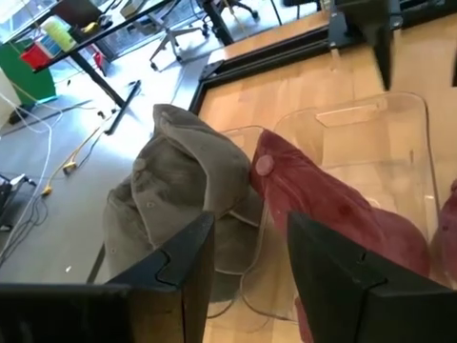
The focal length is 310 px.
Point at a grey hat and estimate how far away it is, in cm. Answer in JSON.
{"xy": [178, 201], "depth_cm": 31.9}
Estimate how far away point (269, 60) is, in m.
0.682
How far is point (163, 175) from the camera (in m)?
0.350
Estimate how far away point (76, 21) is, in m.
2.367
